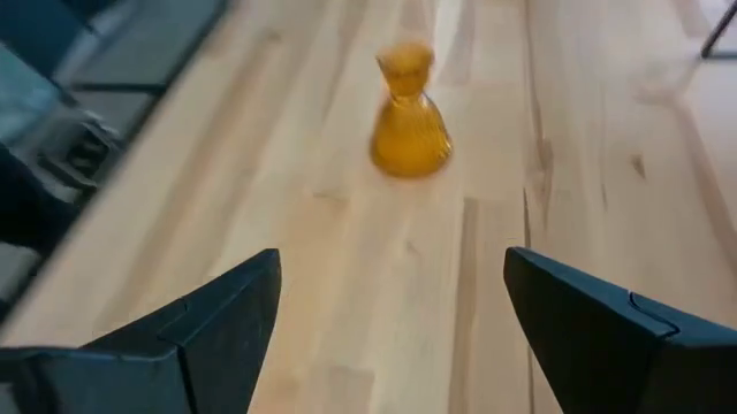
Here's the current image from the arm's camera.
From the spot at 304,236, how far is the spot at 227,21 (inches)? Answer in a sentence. The direct distance between the spot at 304,236 and the spot at 227,21 works out to 14.0 in.
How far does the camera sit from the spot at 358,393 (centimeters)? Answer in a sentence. The z-distance from the camera to the spot at 358,393 is 21.9 cm.
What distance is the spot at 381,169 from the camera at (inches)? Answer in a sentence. Looking through the camera, the spot at 381,169 is about 12.2 in away.
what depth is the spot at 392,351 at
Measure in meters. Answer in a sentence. Along the camera's viewing axis, the spot at 392,351 is 0.230 m out.
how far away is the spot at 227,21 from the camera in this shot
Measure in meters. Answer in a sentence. The range from the camera to the spot at 227,21 is 0.484 m.
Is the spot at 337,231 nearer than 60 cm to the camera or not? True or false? true
